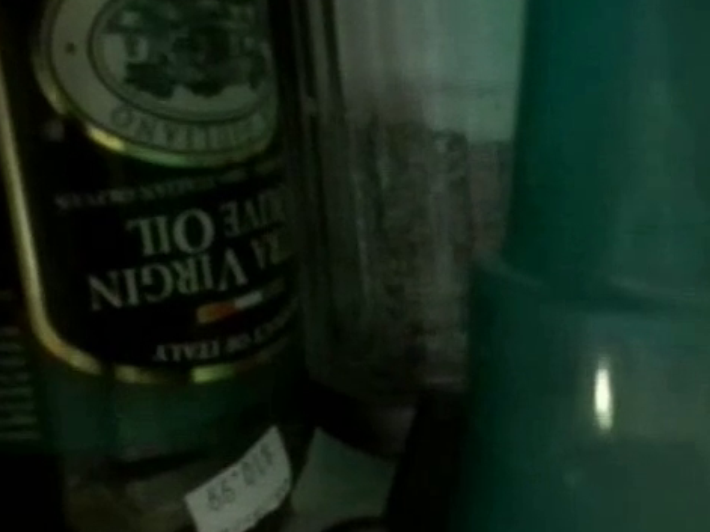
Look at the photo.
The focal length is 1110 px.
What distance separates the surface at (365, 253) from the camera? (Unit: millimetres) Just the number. 206
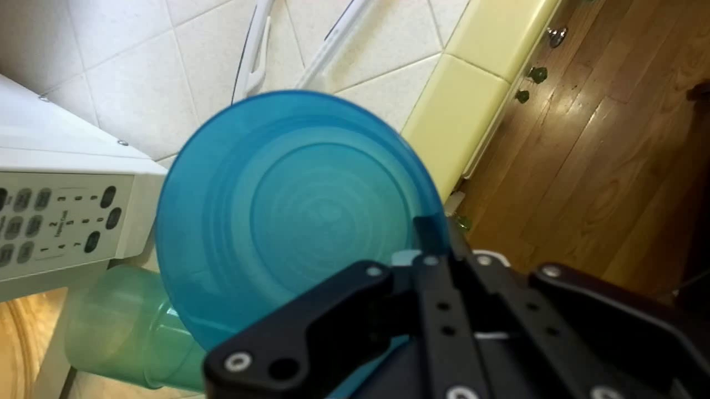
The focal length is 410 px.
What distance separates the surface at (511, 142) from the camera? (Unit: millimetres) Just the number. 1165
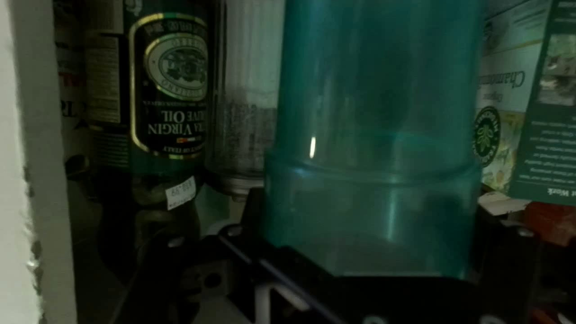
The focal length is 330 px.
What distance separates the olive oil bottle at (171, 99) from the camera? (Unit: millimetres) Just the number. 179
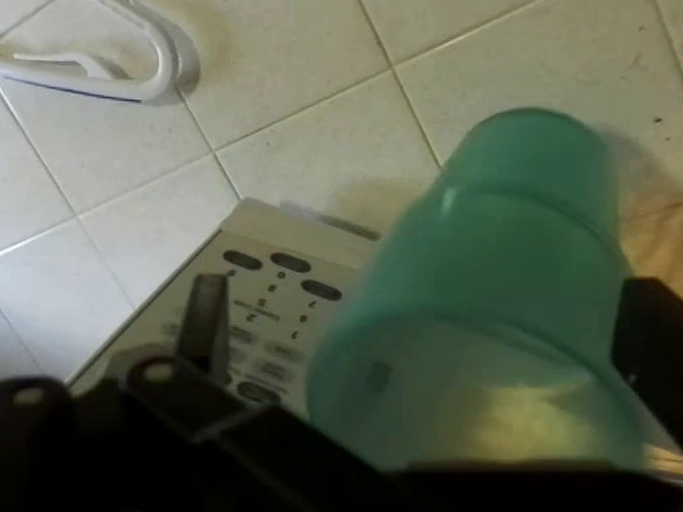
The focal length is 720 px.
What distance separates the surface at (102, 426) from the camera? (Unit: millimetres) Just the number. 109
